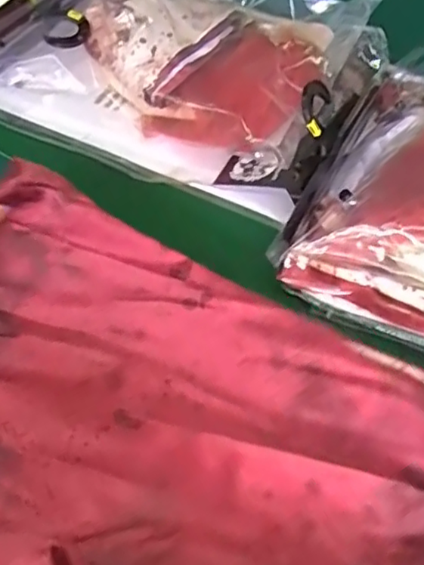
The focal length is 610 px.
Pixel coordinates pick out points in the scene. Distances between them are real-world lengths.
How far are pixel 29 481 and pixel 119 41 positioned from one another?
0.444 meters

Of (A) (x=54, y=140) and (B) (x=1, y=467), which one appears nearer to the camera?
(B) (x=1, y=467)

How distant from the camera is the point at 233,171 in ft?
1.935

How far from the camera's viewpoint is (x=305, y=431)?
0.455 m

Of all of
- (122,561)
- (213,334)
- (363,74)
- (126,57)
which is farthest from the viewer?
(363,74)

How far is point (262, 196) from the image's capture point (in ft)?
1.862

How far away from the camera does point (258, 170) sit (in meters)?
0.576

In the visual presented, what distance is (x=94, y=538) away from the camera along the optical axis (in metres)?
0.397

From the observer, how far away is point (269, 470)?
0.414 m

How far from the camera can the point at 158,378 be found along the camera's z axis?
18.07 inches

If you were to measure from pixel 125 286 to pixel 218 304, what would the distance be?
0.075 m

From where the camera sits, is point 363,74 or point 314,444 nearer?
point 314,444

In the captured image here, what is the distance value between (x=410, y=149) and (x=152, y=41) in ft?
0.934

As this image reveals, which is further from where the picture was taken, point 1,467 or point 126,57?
point 126,57

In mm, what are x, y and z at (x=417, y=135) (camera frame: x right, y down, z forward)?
(187, -134, 548)

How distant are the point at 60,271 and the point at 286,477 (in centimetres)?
22.9

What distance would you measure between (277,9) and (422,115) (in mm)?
275

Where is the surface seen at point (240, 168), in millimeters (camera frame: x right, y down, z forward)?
(28, -113, 592)

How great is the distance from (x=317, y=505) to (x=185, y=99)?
1.293ft

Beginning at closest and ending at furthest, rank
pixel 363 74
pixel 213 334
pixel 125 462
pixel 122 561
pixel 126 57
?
pixel 122 561 → pixel 125 462 → pixel 213 334 → pixel 126 57 → pixel 363 74

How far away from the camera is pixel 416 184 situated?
19.45 inches

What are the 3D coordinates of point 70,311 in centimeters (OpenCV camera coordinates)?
(-11.1, 2.3, 47.7)

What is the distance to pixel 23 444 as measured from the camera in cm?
43.1
